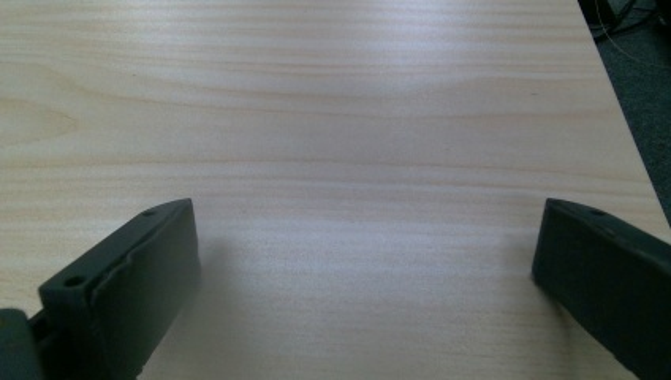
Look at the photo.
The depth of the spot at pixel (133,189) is 11.2 cm.
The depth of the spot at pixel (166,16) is 14.6 cm.
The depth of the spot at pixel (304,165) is 12.0 cm.
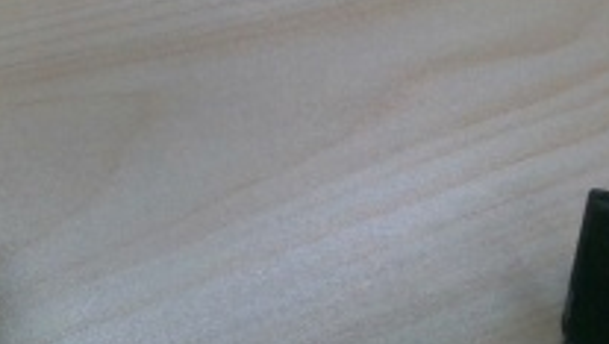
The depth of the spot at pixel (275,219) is 11.8 cm.
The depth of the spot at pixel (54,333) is 10.1 cm.
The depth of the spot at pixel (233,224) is 11.6 cm.
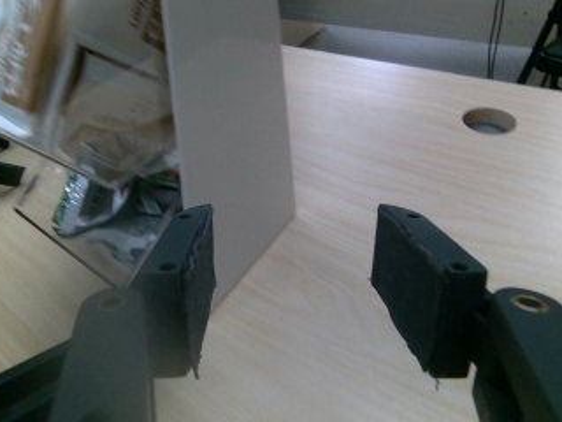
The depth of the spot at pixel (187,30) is 16.9 cm.
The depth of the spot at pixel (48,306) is 29.1 cm.
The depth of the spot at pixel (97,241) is 24.3 cm.
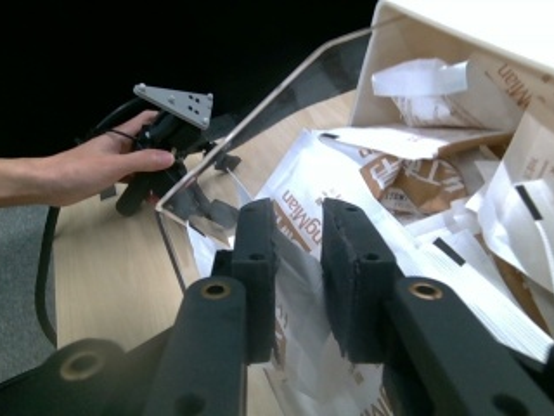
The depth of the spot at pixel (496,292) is 10.2 cm.
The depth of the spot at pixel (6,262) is 135.6 cm.
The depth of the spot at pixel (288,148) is 16.5 cm.
